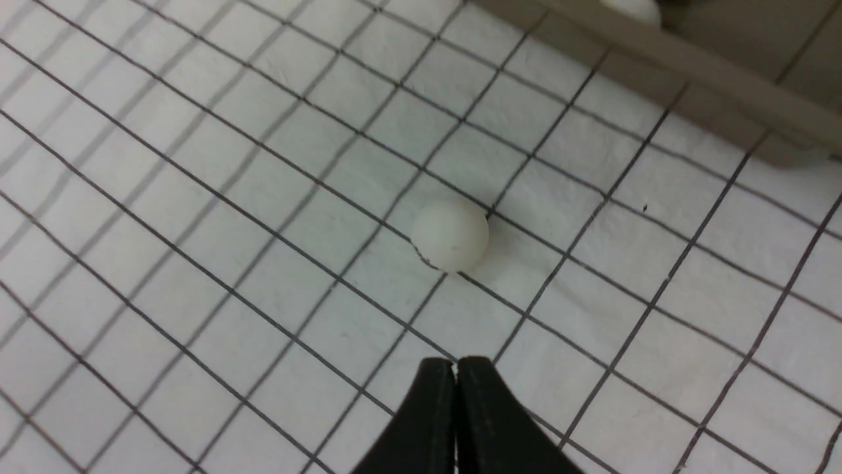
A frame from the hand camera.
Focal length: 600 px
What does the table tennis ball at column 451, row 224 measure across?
1.7 inches.
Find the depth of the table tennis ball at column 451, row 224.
13.0 inches.
